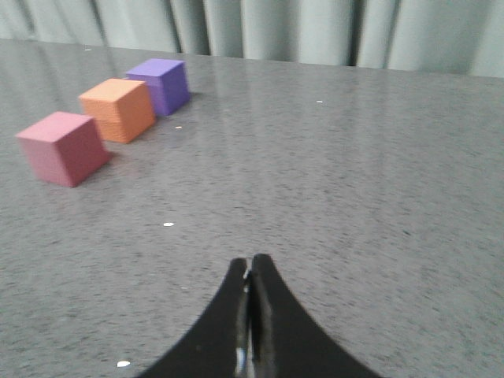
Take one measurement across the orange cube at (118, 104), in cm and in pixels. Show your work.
Physical span ~ 8.4 cm
Edges: (105, 81), (136, 136)
Apparent span = sqrt((136 - 105)**2 + (136 - 81)**2) = 63 px
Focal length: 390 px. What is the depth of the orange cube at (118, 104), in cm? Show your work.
Distance from the camera = focal length * physical span / apparent span = 390 * 8.4 / 63 = 52.0 cm
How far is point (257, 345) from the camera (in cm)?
9.7
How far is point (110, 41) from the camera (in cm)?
87.9
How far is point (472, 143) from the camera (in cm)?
42.2
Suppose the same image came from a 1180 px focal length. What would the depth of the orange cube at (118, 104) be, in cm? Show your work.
Distance from the camera = focal length * physical span / apparent span = 1180 * 8.4 / 63 = 157.3 cm
